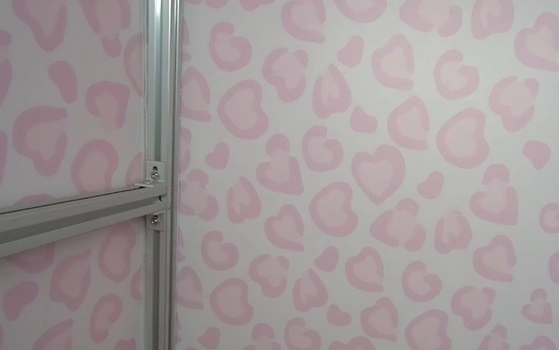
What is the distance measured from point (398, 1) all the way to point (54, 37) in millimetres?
380

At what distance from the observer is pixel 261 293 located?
0.573m

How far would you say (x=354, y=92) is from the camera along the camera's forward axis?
0.528 meters

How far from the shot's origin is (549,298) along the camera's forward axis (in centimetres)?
47.0

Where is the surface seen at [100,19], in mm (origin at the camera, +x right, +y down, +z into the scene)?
(-186, -150, 481)

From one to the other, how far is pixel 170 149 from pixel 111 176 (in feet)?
0.284

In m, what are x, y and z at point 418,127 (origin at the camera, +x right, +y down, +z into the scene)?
(0.187, -0.058, 0.510)

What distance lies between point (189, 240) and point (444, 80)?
0.416 m

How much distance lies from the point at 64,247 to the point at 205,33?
1.005 feet

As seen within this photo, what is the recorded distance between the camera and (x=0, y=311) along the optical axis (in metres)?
0.380

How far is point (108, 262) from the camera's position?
20.12 inches

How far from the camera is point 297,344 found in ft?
1.852

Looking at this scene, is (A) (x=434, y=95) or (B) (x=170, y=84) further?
(B) (x=170, y=84)

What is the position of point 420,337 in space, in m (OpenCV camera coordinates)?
(0.207, 0.223, 0.517)

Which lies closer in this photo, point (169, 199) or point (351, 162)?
point (351, 162)

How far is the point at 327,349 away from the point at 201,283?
215 millimetres

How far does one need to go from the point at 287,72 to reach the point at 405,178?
0.677 feet

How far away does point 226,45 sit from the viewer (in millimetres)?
563

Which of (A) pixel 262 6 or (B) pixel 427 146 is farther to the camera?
(A) pixel 262 6

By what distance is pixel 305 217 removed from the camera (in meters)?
0.551

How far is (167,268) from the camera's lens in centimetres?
57.7
